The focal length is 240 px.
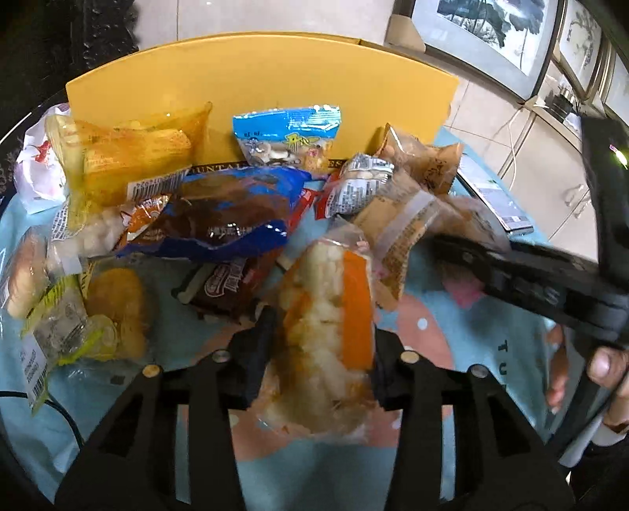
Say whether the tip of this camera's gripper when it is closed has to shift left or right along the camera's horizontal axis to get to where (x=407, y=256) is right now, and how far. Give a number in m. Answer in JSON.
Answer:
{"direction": "right", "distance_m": 0.050}

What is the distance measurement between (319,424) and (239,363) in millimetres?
36

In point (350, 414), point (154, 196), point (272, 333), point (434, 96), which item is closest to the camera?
point (350, 414)

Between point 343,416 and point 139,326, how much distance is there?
0.10 metres

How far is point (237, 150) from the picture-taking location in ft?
0.56

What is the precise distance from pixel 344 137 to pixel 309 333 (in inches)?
6.27

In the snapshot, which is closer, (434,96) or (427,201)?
(427,201)

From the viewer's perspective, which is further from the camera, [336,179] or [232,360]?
[336,179]

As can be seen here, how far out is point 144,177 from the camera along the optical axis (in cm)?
10.9

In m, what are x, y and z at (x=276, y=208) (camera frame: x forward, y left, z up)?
(0.110, 0.017, 0.019)

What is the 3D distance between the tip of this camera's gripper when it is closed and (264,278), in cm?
3.5

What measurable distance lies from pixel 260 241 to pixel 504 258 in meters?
0.11

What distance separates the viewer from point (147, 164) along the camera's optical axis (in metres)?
0.11

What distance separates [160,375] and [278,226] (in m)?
0.08

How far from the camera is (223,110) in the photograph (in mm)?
141

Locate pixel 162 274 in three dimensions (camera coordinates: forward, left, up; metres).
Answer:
(0.133, 0.096, -0.015)

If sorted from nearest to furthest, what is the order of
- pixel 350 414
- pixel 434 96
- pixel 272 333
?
1. pixel 350 414
2. pixel 272 333
3. pixel 434 96

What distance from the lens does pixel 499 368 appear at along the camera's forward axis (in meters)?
0.12

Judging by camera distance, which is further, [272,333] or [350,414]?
[272,333]

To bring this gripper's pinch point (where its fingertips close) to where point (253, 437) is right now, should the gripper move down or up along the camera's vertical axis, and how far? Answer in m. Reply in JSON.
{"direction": "down", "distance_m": 0.055}

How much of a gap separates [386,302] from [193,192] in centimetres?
12.6

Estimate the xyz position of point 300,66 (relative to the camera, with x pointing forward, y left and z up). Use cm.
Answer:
(12.6, 0.9, 12.2)

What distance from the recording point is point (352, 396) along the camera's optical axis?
2.91 inches

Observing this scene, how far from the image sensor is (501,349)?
0.418 feet

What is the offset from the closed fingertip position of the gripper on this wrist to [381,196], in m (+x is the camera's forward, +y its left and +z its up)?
(0.009, -0.041, 0.067)

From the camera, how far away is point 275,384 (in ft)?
0.28

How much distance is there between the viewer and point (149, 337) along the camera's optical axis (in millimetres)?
108
